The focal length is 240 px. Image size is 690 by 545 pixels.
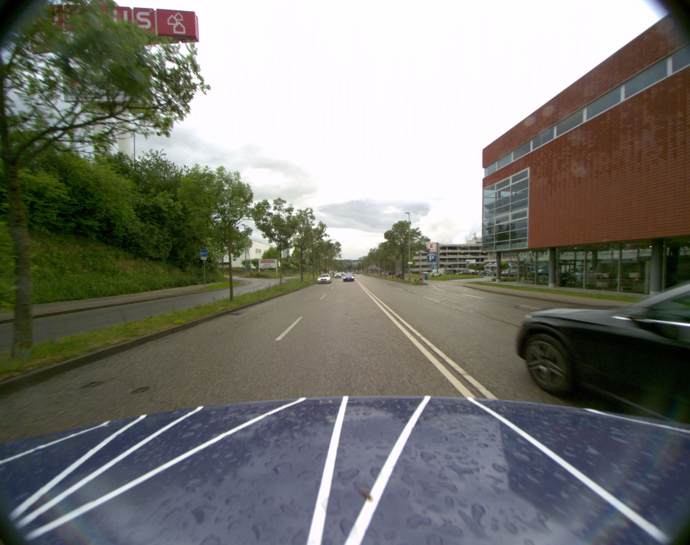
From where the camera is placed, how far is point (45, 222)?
12450 mm

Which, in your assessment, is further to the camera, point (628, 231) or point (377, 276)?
point (377, 276)

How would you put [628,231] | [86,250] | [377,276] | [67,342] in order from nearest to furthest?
[67,342] < [86,250] < [628,231] < [377,276]

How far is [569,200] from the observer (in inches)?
829

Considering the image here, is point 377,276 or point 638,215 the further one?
point 377,276

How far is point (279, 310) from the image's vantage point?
1117 cm

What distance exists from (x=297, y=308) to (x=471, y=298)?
1145cm

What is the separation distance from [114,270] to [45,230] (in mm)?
3536

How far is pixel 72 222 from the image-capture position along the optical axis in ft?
46.7

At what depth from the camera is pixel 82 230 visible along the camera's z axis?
14601mm

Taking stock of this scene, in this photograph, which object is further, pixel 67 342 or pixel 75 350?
pixel 67 342

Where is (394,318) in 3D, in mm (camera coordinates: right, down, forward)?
(1714, 1545, 8653)

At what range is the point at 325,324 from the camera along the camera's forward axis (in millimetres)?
7886

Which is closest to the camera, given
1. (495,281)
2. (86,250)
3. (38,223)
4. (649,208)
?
(38,223)

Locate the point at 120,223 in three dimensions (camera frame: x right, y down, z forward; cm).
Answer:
(-1459, -336, 1569)

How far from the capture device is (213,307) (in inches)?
417

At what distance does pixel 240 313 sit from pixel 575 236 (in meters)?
26.5

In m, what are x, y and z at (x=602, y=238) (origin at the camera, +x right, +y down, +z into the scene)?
(19.62, -2.78, 18.58)

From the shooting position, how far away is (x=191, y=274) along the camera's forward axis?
2415 centimetres

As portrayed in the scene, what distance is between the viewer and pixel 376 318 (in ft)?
29.1

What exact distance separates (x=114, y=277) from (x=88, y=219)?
3.66m

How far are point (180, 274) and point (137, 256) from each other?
451cm

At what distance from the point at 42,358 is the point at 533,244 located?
32.2 meters
